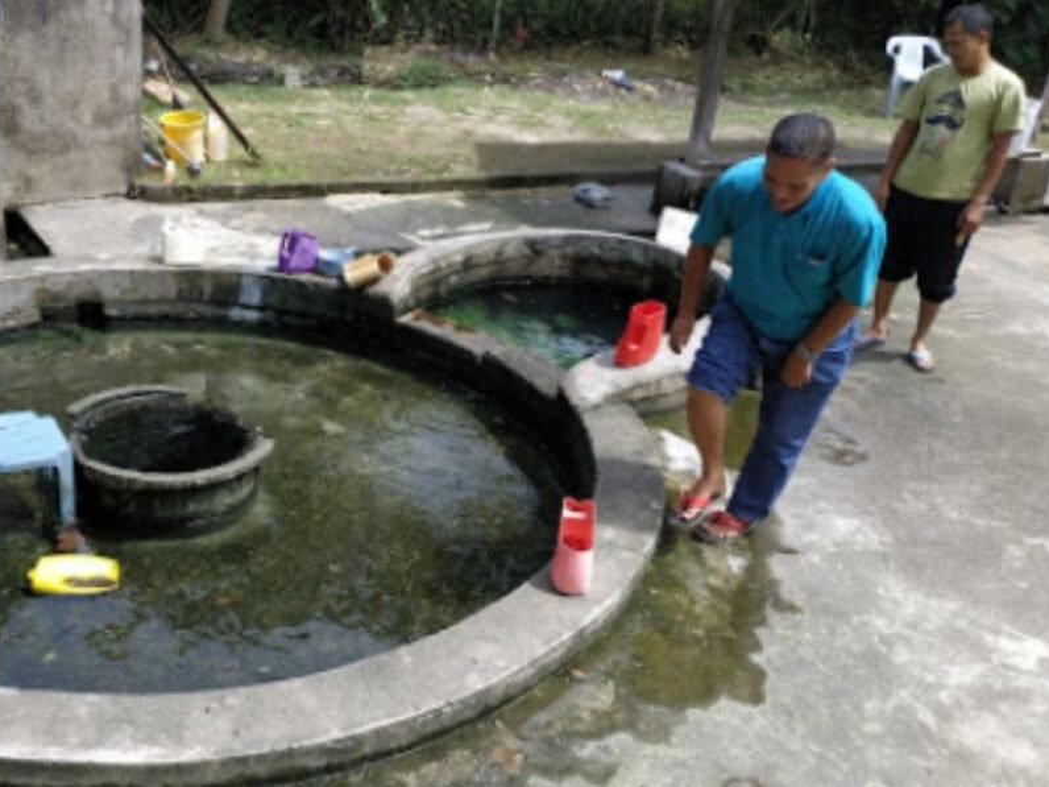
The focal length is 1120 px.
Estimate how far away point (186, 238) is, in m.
7.17
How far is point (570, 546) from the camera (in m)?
4.20
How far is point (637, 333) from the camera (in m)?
5.88
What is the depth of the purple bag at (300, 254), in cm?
714.5
